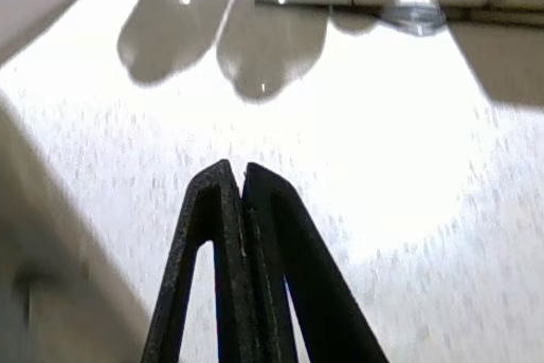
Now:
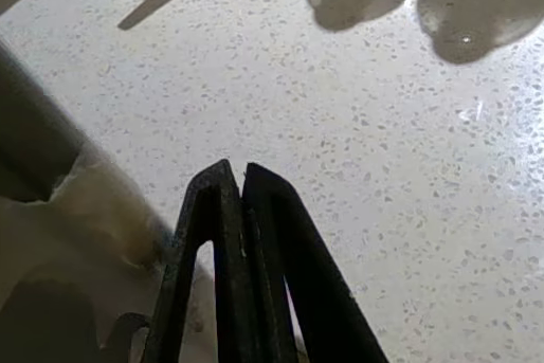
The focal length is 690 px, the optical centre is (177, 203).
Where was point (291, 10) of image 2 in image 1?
[107, 70]
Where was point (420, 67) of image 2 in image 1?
[227, 107]
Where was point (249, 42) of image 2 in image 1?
[73, 103]
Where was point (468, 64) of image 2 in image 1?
[266, 100]
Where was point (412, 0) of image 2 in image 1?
[211, 52]
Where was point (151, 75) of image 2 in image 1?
out of view
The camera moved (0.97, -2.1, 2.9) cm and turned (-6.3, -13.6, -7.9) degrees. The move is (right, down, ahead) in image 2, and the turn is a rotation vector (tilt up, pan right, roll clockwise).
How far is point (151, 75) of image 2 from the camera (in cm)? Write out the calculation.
Same point in image 1: out of view, so can't triangulate
Depth ≈ 49.2 cm
